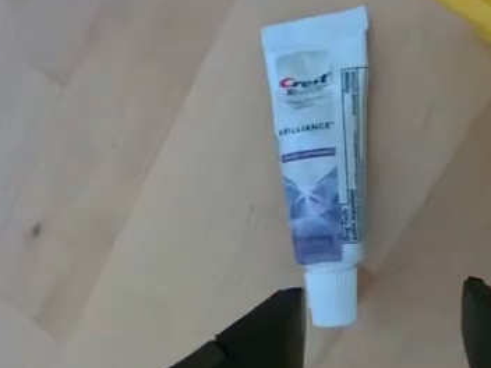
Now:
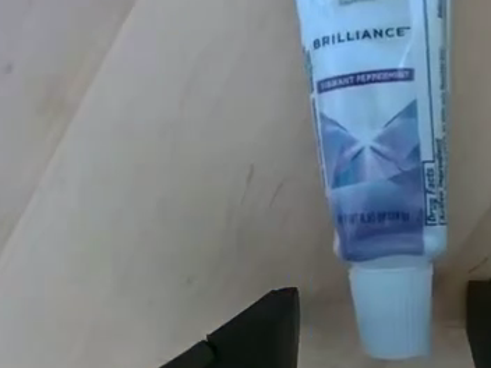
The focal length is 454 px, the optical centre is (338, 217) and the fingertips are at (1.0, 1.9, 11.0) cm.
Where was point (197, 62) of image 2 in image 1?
[220, 141]
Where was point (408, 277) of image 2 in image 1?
[338, 275]
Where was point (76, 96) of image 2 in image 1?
[150, 161]
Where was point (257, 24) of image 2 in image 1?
[253, 118]
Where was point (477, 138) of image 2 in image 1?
[395, 184]
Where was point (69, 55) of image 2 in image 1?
[146, 136]
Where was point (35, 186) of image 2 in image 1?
[126, 217]
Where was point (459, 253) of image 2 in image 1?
[386, 259]
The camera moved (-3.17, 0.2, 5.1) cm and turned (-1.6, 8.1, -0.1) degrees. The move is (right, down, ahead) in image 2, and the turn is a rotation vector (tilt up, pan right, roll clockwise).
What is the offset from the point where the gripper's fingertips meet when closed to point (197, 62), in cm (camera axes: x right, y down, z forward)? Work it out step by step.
In image 1: (220, 141)
Lens distortion: small
Corrected for the turn = (220, 141) rotated by (1.6, -8.1, 0.1) degrees = (148, 124)
Shift in y = 124 - 62 = 62 px
Pixels from centre = 124 - 217 = -93 px
Depth = (focal length · move down - pixels from centre · move ahead) / shift = (454 · 0.2 - (-93) · 5.1) / 62 = (90.8 - (-474.3)) / 62 = 565.1 / 62 = 9.1 cm
Right of the camera = (x - centre x) · depth / focal length = (197 - 338) · 9.1 / 454 = -2.8 cm
Down from the camera = (y - centre y) · depth / focal length = (62 - 217) · 9.1 / 454 = -3.1 cm
From the fingertips = (right, down, depth) - fingertips = (-2.8, -3.1, 9.1) - (1.0, 1.9, 11.0) = (-3.8, -5.0, -1.9) cm
If I closed now, would that point be between the fingertips? no
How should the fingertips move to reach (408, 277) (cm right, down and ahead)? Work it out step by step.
In image 1: (338, 275)
Lens distortion: small
Corrected for the turn = (338, 275) rotated by (1.6, -8.1, 0.1) degrees = (273, 263)
Shift in x = 273 - 408 = -135 px
Pixels from centre = 273 - 338 = -65 px
Depth = (focal length · move right - pixels from centre · move ahead) / shift = (454 · (-3.17) - (-65) · 5.1) / (-135) = (-1439.18 - (-331.5)) / (-135) = -1107.68 / (-135) = 8.2 cm
Right of the camera = (x - centre x) · depth / focal length = (408 - 338) · 8.2 / 454 = 1.3 cm
Down from the camera = (y - centre y) · depth / focal length = (277 - 217) · 8.2 / 454 = 1.1 cm
From the fingertips = (right, down, depth) - fingertips = (1.3, 1.1, 8.2) - (1.0, 1.9, 11.0) = (0.3, -0.8, -2.8) cm
If I closed now, would that point be between the fingertips? maybe
